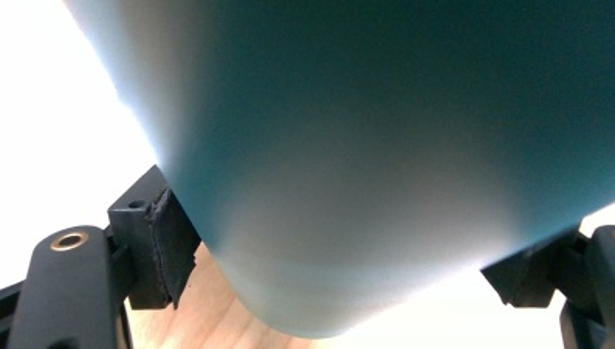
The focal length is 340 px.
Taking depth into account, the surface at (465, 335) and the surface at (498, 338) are 1.6 cm apart.
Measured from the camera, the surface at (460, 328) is 16.1 cm away.
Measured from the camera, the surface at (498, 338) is 16.0 cm away.
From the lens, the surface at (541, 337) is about 16.3 cm away.
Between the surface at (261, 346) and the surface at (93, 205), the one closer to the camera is the surface at (261, 346).
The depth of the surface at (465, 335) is 15.9 cm.
